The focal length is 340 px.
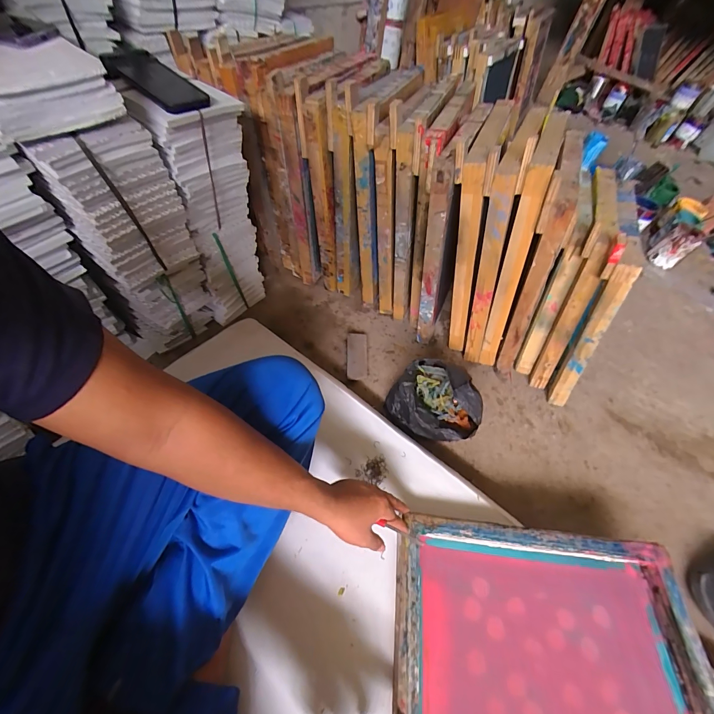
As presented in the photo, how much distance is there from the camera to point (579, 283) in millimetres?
643

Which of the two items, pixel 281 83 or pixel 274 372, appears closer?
pixel 274 372

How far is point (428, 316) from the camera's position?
84.7 centimetres

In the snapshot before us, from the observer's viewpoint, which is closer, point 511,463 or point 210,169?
point 210,169

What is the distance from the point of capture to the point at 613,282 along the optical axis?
0.580m

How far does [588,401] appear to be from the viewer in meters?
0.877

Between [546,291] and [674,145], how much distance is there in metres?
1.857

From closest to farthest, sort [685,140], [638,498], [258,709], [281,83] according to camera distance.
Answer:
[258,709]
[281,83]
[638,498]
[685,140]

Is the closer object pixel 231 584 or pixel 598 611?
pixel 231 584

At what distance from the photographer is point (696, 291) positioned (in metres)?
1.172

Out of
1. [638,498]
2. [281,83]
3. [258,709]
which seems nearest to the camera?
[258,709]

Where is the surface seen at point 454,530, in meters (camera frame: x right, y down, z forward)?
(0.163, 0.291, 0.568)

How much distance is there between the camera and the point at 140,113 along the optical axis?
1.742ft

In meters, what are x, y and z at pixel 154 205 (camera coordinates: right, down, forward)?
(-0.353, -0.265, 0.592)

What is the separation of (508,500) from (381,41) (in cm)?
155.9

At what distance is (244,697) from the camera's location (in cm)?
44.8

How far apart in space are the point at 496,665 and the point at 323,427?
0.455 m

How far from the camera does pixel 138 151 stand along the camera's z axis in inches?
21.01

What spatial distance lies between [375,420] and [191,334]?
50.3 centimetres

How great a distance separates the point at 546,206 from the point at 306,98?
18.91 inches

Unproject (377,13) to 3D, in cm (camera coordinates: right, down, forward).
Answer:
(7.0, -118.7, 117.2)

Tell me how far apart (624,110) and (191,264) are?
96.83 inches

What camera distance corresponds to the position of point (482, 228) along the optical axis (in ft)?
2.146
